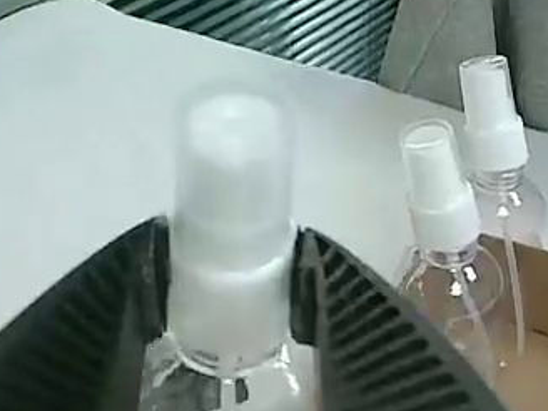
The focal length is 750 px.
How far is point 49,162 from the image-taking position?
0.549m

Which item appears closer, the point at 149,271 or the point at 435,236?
the point at 149,271

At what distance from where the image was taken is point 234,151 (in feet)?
0.411

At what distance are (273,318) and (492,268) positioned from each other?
0.588 ft

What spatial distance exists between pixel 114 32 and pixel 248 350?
2.099ft

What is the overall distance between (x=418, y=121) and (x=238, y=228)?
0.459 metres

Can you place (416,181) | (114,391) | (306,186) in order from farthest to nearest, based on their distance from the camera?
(306,186) > (416,181) > (114,391)

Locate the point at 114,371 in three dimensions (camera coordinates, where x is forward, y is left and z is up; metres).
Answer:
(0.098, 0.020, -0.021)

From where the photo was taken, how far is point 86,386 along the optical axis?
93 mm

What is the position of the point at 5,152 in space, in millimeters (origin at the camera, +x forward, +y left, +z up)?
(563, 203, 40)

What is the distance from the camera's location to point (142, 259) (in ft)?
0.407

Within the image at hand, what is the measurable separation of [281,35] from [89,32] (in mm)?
493

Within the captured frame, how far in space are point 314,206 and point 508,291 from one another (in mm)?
161

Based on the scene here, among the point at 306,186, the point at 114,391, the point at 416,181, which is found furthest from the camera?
the point at 306,186

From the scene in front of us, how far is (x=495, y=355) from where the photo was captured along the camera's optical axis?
358 millimetres

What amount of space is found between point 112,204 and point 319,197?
5.43 inches

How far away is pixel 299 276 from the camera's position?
0.429 ft

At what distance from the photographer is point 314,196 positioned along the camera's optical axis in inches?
19.63

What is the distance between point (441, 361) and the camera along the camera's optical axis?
99 mm

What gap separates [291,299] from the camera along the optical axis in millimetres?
135

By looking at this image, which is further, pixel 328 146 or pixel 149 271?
pixel 328 146

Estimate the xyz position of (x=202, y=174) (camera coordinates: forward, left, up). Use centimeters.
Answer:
(12.7, 1.2, 0.5)
